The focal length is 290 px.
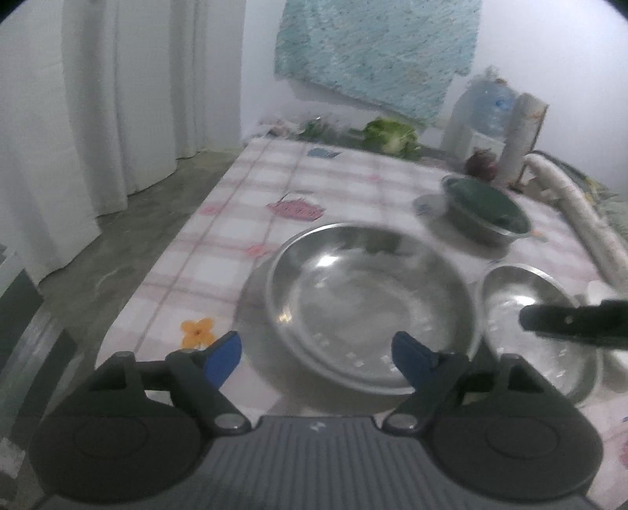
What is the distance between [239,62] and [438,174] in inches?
55.12

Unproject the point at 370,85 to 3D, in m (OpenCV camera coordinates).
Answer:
(0.389, -1.306, 1.781)

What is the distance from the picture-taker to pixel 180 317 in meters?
0.241

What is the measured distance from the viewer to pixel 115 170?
101.6 cm

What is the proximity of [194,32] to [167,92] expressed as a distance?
391 millimetres

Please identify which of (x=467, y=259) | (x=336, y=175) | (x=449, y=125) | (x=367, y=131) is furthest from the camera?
(x=449, y=125)

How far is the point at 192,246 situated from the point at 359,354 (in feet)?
0.712

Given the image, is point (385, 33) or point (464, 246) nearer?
point (464, 246)

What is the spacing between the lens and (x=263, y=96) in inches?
70.31

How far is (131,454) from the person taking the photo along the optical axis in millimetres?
41

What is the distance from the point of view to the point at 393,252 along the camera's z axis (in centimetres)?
31.0

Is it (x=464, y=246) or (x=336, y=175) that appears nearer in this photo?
(x=464, y=246)

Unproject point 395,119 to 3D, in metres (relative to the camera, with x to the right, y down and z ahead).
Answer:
(0.594, -1.108, 1.935)

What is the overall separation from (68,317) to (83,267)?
249 mm

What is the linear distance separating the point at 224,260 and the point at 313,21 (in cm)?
206.9

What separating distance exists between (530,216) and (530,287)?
1.039 feet

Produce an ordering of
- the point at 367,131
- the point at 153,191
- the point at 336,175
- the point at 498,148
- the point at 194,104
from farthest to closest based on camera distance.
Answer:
the point at 498,148, the point at 194,104, the point at 153,191, the point at 367,131, the point at 336,175

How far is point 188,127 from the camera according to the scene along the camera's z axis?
4.830ft

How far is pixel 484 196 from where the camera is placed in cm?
39.8

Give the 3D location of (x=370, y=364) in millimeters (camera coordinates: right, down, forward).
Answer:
(45, 80, 231)

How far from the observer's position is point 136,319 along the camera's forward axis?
0.231 meters

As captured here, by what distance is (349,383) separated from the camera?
0.189 metres

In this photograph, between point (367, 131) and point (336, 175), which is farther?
point (367, 131)
